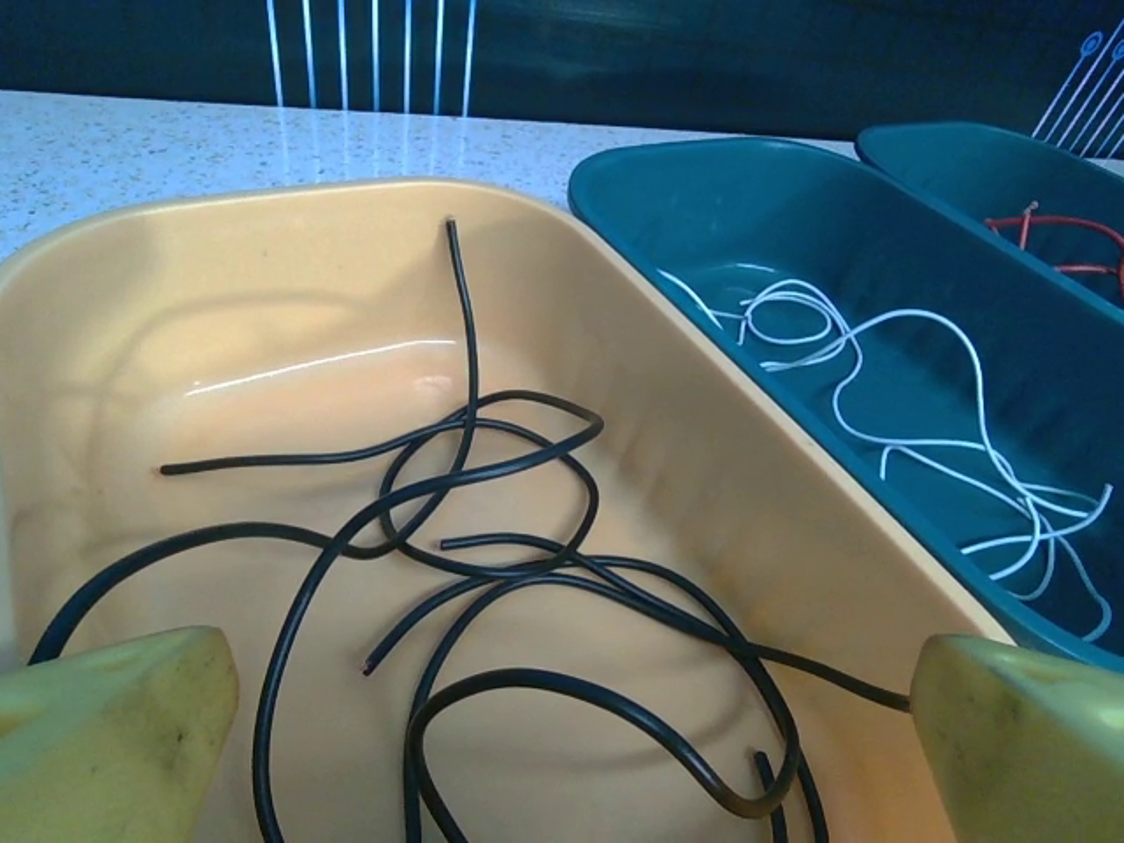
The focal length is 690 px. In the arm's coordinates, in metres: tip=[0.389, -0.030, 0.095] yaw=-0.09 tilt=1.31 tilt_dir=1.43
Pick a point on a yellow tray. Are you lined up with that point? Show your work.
Yellow tray: pixel (211, 290)
Going straight down, the gripper lands: below the image
Gap right in the image ≈ -0.102 m
Gap up in the image ≈ 0.127 m
Image right, in the arm's axes = (cos(yaw), sin(yaw)) = (cos(-0.09), sin(-0.09)) = (0.996, -0.090)
Image up, in the arm's axes = (-sin(yaw), cos(yaw)) = (0.090, 0.996)
Move = gap right × image right + gap up × image up = -0.102 × (0.996, -0.090) + 0.127 × (0.090, 0.996) = (-0.090, 0.136) m
Goal = tip + move = (0.389, -0.030) + (-0.090, 0.136) = (0.299, 0.106) m
Length of the move = √((-0.090)² + 0.136²) = 0.163 m
Lined up (within 0.02 m)? 0.163 ≥ 0.02, so no
